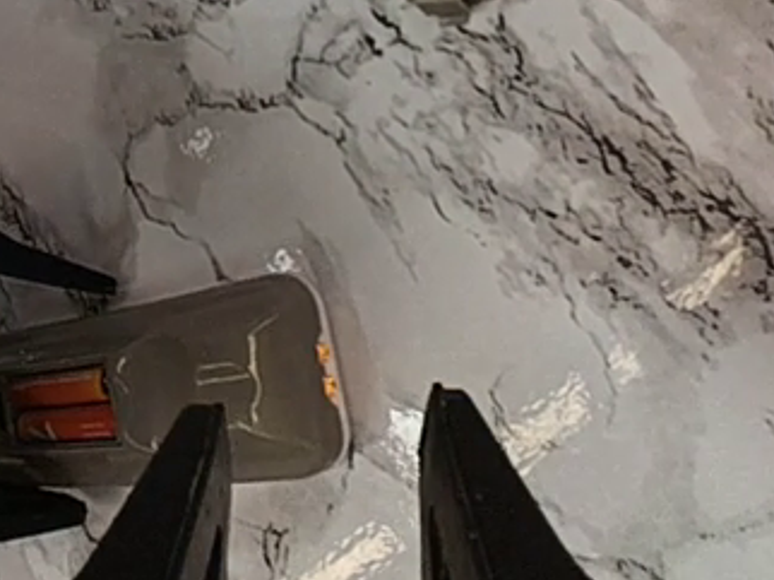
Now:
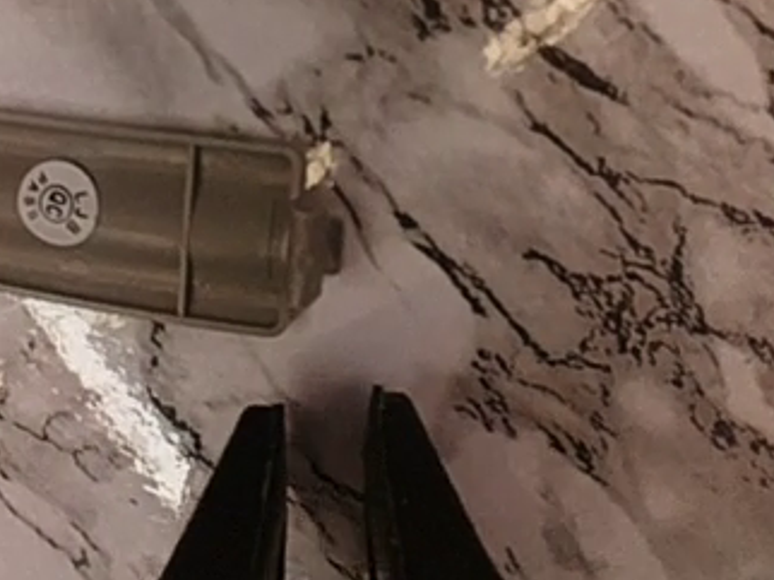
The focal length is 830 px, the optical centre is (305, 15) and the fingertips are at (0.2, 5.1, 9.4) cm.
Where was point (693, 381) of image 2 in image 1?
out of view
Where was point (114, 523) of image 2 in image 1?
[359, 102]
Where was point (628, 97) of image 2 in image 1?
out of view
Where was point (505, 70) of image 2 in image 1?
out of view
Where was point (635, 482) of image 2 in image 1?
out of view
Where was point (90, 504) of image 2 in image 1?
[345, 95]
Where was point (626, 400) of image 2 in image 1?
out of view
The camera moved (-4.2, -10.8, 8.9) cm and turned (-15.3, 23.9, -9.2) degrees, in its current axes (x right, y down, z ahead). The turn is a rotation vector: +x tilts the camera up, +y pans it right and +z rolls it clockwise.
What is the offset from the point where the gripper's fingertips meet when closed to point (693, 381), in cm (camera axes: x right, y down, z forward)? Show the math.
Match in image 1: out of view, so can't triangulate
Depth ≈ 9.1 cm
Right of the camera ≈ 5.0 cm
Down from the camera ≈ 4.7 cm
Offset = (right, down, depth) − fingertips = (5.0, 4.7, 9.1) − (0.2, 5.1, 9.4) = (4.8, -0.4, -0.3) cm
Between the fingers? maybe
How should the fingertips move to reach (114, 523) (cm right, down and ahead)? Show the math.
Match in image 1: (359, 102)
Lens distortion: too large to triangulate
Depth ≈ 10.0 cm
Right of the camera ≈ -2.7 cm
Down from the camera ≈ 7.1 cm
Offset = (right, down, depth) − fingertips = (-2.7, 7.1, 10.0) − (0.2, 5.1, 9.4) = (-2.9, 2.0, 0.6) cm
Between the fingers? no
